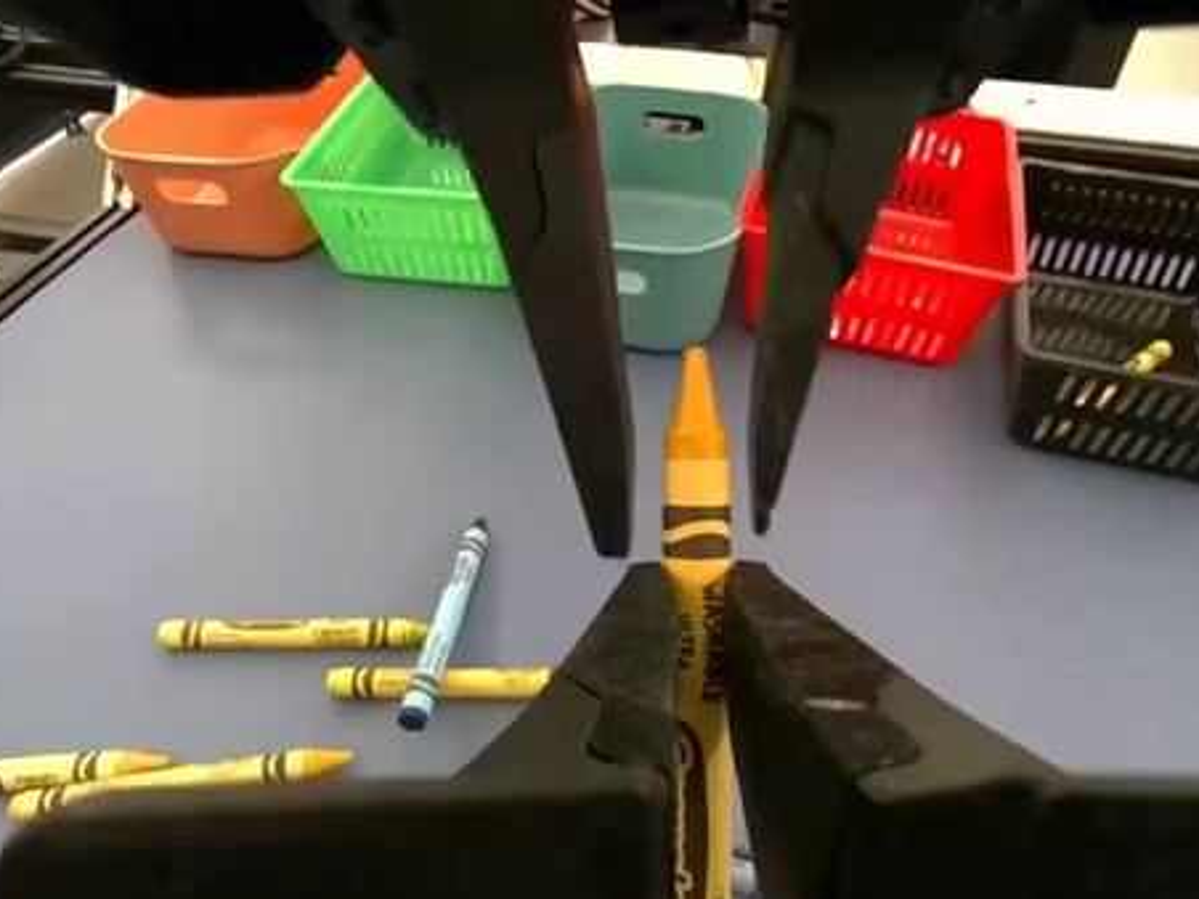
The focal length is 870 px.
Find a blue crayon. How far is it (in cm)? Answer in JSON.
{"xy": [473, 544], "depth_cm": 29.9}
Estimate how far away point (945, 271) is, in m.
0.33
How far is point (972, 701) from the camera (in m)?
0.27
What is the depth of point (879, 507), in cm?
32.2
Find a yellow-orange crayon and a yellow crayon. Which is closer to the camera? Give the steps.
Yellow-orange crayon: at (367, 632), depth ~ 27.7 cm
Yellow crayon: at (14, 773), depth ~ 24.5 cm
Comparison: 24.5 < 27.7
Answer: yellow crayon
